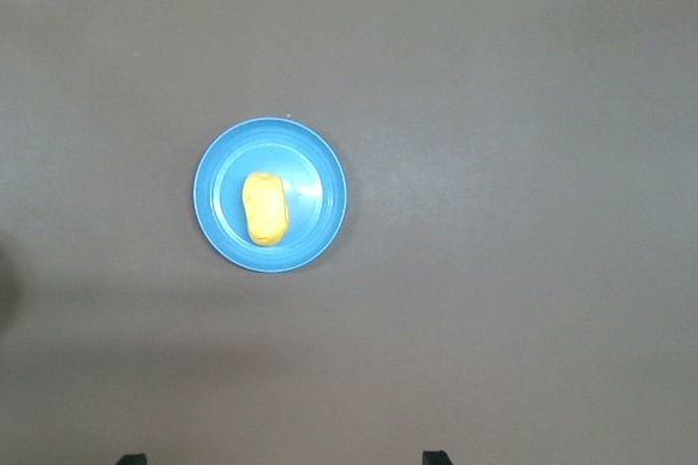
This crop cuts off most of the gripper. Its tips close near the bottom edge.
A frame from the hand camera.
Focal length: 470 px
what move, relative to the hand itself, reaches the yellow potato located at (263, 198)
Reply in plain English.
Answer: 50 mm left, 124 mm up and 427 mm forward in the gripper frame.
